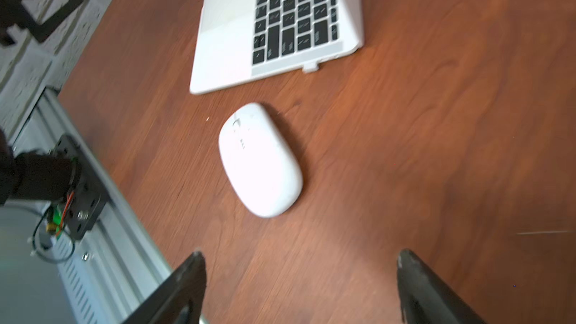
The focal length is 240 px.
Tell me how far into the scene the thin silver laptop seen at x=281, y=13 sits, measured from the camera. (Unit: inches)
11.0in
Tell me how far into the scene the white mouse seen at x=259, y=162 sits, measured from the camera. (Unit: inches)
8.3in
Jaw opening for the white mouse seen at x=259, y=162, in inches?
2.5in
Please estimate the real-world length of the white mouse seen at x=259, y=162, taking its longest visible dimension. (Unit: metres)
0.101m
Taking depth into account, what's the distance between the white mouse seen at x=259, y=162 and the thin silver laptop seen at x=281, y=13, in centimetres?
16.8cm
